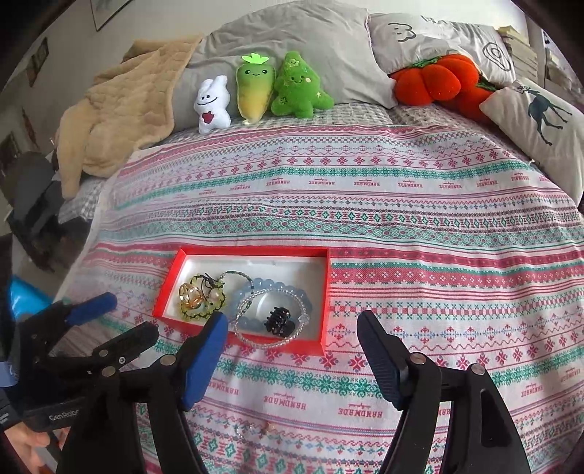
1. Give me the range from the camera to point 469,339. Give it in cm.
I'd say 17.3 cm.
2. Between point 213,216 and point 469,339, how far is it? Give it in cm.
Approximately 38.3 cm.
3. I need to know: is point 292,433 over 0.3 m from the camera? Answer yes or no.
no
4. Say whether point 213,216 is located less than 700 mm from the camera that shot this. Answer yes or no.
yes
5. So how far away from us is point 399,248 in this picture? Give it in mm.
I'd say 252 mm.
